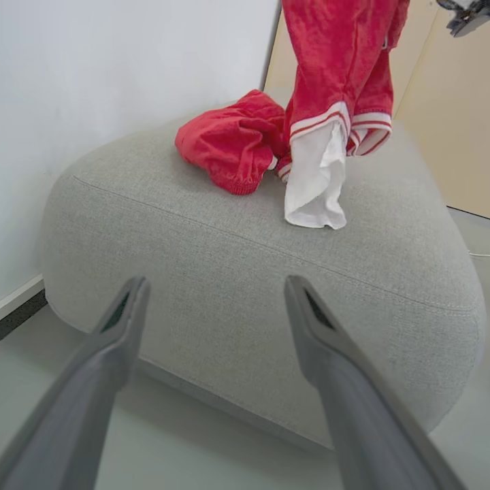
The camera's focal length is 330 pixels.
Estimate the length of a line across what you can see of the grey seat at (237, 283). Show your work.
Physical span ≈ 54.8 cm
Endpoints: (43, 277), (481, 291)
Span in pixels = √((481 - 43)² + (291 - 277)²) = 438 px
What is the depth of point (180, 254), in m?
0.366
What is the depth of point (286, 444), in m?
0.495
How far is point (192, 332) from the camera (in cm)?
39.3
